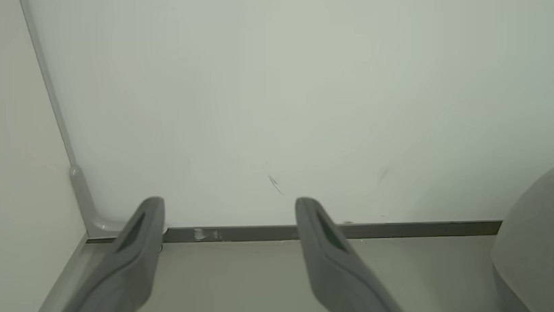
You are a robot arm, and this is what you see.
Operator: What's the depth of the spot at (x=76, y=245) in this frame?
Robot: The spot at (x=76, y=245) lies at roughly 78.4 centimetres from the camera.
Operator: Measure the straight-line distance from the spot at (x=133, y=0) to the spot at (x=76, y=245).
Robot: The real-world distance between the spot at (x=133, y=0) and the spot at (x=76, y=245) is approximately 60.8 centimetres.
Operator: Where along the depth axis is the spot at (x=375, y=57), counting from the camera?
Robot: In this image, the depth of the spot at (x=375, y=57) is roughly 77.0 centimetres.
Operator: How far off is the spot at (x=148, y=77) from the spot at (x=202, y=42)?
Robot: The spot at (x=148, y=77) lies at a distance from the spot at (x=202, y=42) of about 15.1 centimetres.
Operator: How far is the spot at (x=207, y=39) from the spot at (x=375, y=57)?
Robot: A straight line from the spot at (x=207, y=39) to the spot at (x=375, y=57) would be 37.0 centimetres long.
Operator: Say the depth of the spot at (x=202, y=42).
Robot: Looking through the camera, the spot at (x=202, y=42) is about 73.0 centimetres away.
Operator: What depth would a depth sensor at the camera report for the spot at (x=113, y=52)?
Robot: In camera coordinates, the spot at (x=113, y=52) has a depth of 72.3 centimetres.
